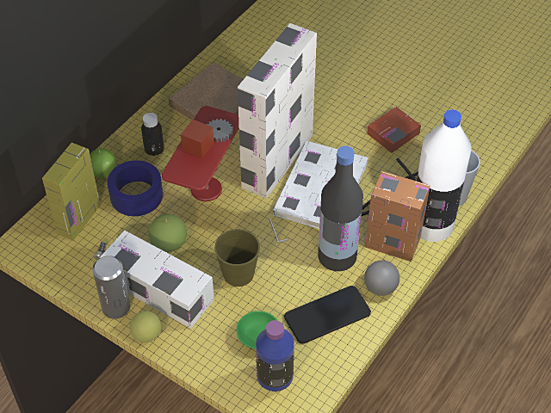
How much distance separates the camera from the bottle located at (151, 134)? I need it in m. About 2.12 m from the camera.
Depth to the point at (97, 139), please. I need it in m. That's 2.30 m.
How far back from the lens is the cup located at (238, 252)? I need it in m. About 1.98 m.
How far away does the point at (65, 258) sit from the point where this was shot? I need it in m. About 2.01 m.
